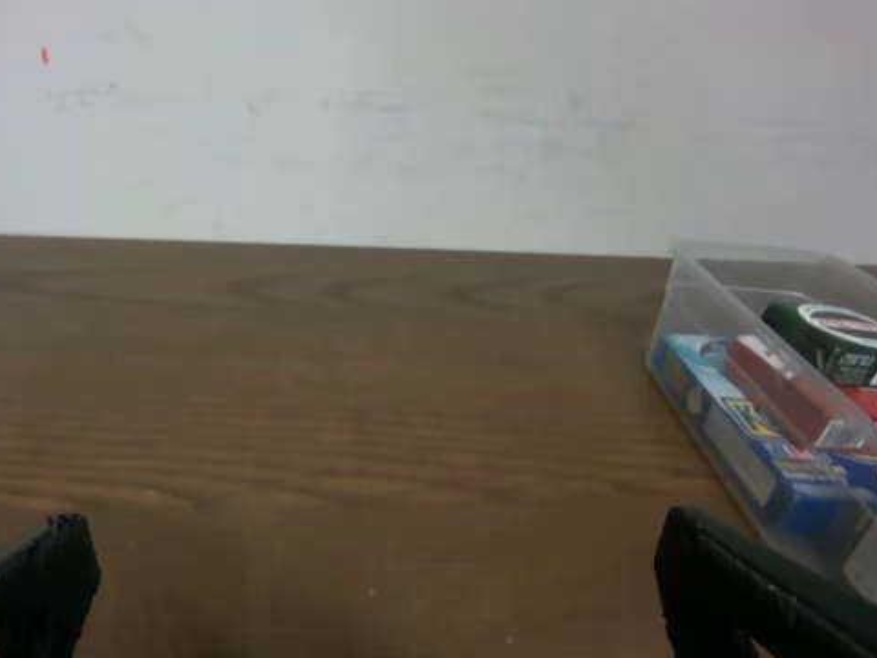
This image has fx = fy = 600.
Query: fingertips to the container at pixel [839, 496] under 6 inches?
Result: Nope.
Query: fingertips to the dark green Zam-Buk box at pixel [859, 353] under 20 inches?
Result: Yep.
